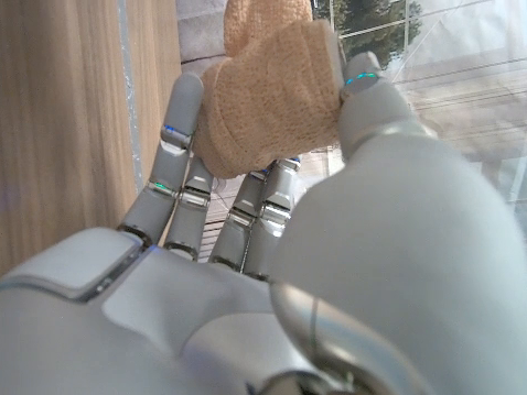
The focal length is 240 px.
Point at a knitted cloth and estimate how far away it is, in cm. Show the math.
Position in the image: (269, 113)
Edges: (199, 123), (339, 73)
Apparent size = sqrt((339 - 199)^2 + (123 - 73)^2) = 149 px
Actual size ≈ 6.2 cm
Depth = focal length * actual size / apparent size = 240 * 6.2 / 149 = 10.0 cm
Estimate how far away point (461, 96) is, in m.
0.472
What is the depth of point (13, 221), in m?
0.107
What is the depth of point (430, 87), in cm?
47.9
